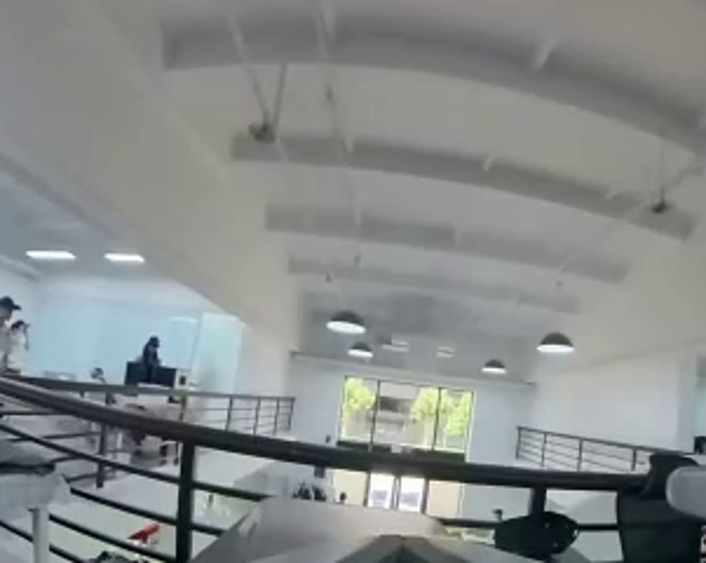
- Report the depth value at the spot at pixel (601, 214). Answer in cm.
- 354.5 cm.
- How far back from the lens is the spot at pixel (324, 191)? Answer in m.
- 4.662 m.
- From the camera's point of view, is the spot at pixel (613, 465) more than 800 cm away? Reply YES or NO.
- NO.
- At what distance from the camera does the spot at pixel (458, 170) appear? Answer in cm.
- 372.0 cm.
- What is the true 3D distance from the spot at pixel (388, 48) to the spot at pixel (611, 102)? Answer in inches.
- 66.3 in.
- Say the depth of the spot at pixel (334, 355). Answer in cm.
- 715.4 cm.
